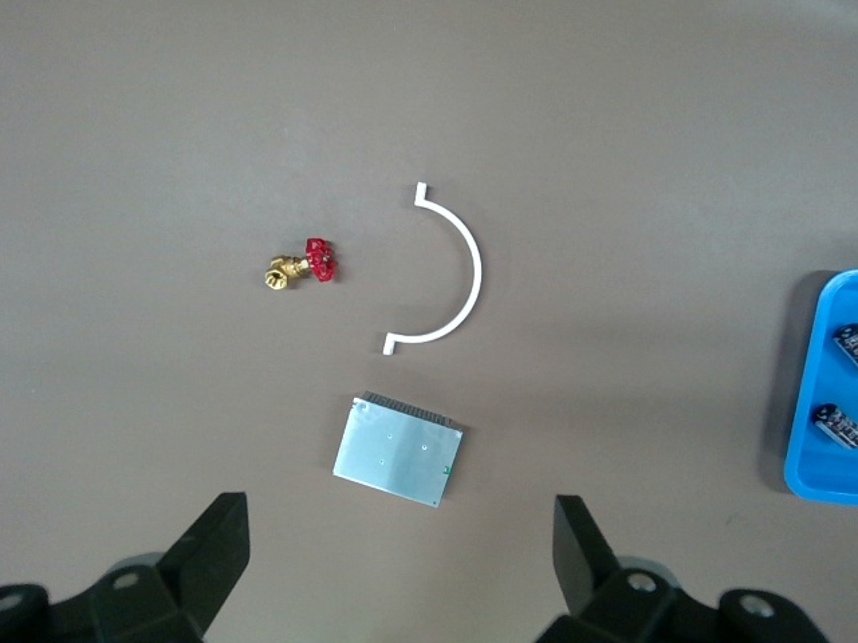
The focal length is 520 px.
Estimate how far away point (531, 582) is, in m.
0.652
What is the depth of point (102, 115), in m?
0.602
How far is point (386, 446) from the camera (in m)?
0.600
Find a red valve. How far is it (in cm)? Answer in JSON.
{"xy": [319, 253], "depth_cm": 57.0}
